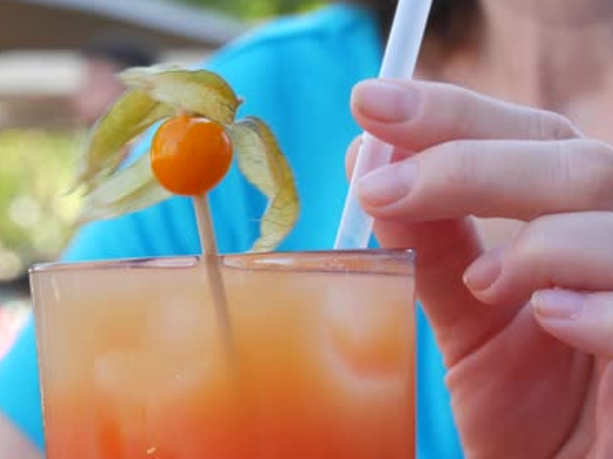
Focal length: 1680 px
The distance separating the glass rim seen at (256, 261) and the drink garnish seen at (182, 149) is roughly 1.1 in.
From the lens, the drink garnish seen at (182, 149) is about 13.3 in away.
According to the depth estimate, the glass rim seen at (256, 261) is 13.1 in from the camera.
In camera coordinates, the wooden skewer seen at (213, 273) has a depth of 13.1 in.
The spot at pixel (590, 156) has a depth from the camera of 14.0 in.
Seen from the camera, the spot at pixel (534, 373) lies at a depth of 16.3 in.
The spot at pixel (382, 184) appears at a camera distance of 14.1 in.
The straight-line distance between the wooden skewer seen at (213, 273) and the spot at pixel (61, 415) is 2.0 in.
